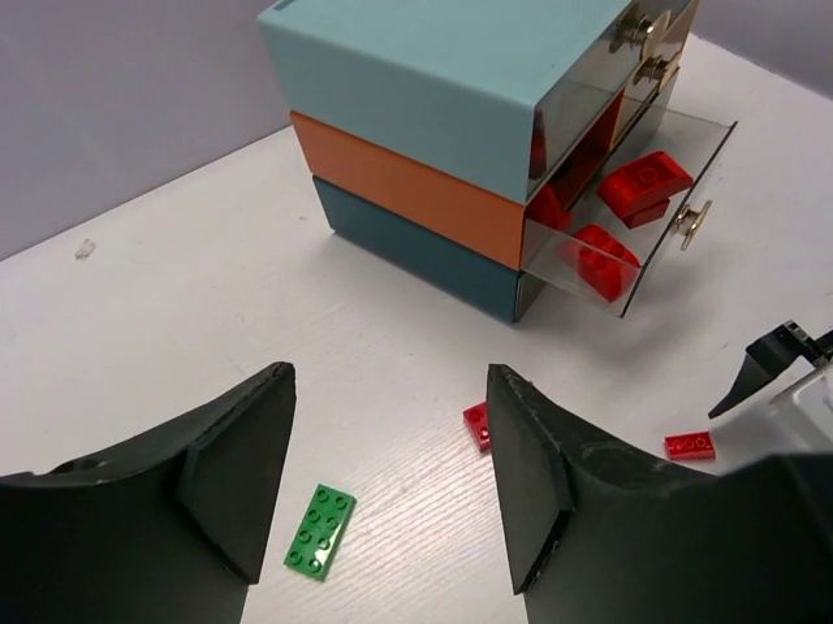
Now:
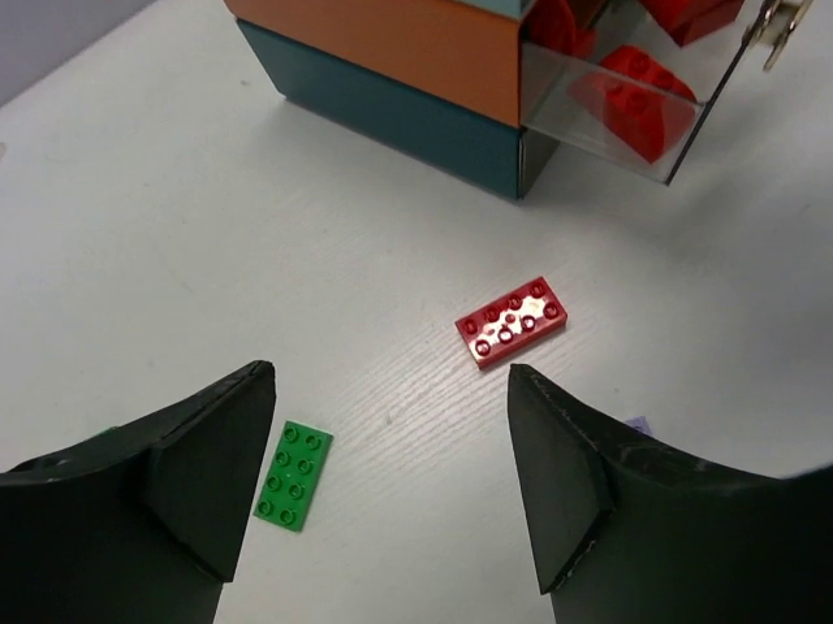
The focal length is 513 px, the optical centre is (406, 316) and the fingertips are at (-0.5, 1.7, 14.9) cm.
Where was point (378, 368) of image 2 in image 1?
[397, 446]
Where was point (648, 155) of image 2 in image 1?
[608, 297]
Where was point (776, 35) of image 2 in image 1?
[686, 229]
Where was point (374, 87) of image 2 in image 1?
[412, 233]
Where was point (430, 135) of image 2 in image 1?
[450, 270]
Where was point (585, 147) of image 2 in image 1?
[564, 288]
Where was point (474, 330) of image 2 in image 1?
[478, 418]
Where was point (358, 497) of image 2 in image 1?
[375, 553]
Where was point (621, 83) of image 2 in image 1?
[589, 249]
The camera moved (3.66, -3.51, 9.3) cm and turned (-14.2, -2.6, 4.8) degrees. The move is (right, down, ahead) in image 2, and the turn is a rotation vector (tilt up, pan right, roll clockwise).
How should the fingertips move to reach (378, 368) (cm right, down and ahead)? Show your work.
In image 1: (397, 446)
Lens distortion: small
With the camera's turn undone = (397, 446) rotated by (14.2, 2.6, -4.8) degrees = (426, 316)
Parallax in y = 316 - 368 = -52 px
Pixels from centre = 316 - 316 = 0 px
Depth = (focal length · move down - pixels from centre · move ahead) / parallax = (513 · (-3.51) - 0 · 9.3) / (-52) = (-1800.63 - 0) / (-52) = -1800.63 / (-52) = 34.6 cm
Right of the camera = (x - centre x) · depth / focal length = (378 - 406) · 34.6 / 513 = -1.9 cm
Down from the camera = (y - centre y) · depth / focal length = (368 - 316) · 34.6 / 513 = 3.5 cm
From the fingertips = (right, down, depth) - fingertips = (-1.9, 3.5, 34.6) - (-0.5, 1.7, 14.9) = (-1.4, 1.8, 19.7) cm
Between the fingers? no
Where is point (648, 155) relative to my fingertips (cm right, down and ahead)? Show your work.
In image 1: (608, 297)
Lens distortion: small, but the point shifts too little to triangulate reliably
Estimated depth ≈ 24.6 cm
Right of the camera = (x - centre x) · depth / focal length = (648 - 406) · 24.6 / 513 = 11.6 cm
Down from the camera = (y - centre y) · depth / focal length = (155 - 316) · 24.6 / 513 = -7.7 cm
From the fingertips = (right, down, depth) - fingertips = (11.6, -7.7, 24.6) - (-0.5, 1.7, 14.9) = (12.1, -9.4, 9.7) cm
Between the fingers? no
